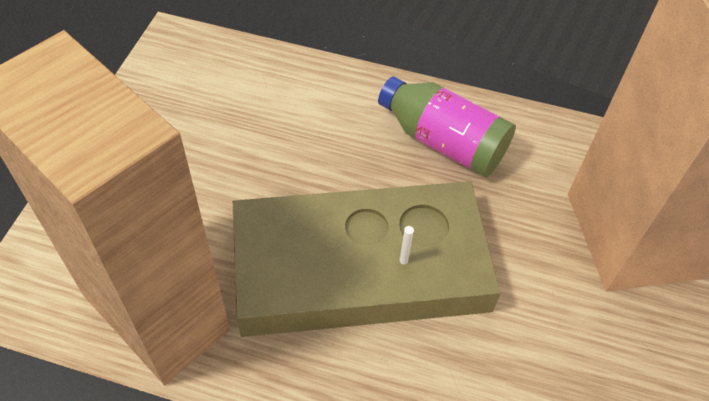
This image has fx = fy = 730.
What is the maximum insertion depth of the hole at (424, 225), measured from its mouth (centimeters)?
0.5 centimeters.

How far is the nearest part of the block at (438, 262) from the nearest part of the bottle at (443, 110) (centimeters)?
2.2 centimeters.

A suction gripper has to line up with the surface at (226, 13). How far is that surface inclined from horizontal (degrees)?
0 deg.

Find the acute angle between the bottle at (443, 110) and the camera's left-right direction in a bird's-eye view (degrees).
35 deg.

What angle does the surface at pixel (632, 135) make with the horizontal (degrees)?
90 deg.

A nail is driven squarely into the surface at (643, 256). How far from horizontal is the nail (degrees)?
0 deg.

